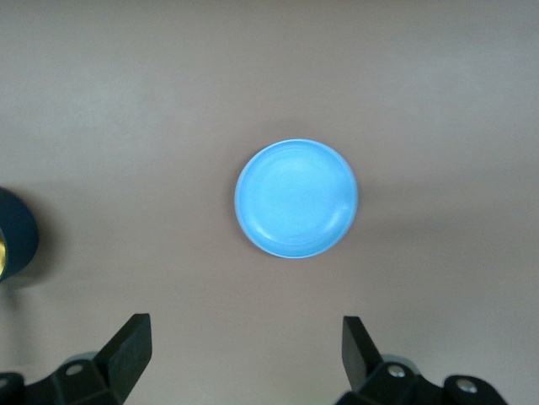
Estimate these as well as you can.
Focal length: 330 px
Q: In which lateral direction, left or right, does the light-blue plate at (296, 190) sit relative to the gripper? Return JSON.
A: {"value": "right"}
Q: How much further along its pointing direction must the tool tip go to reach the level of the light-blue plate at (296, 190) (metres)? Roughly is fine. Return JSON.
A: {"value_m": 0.39}
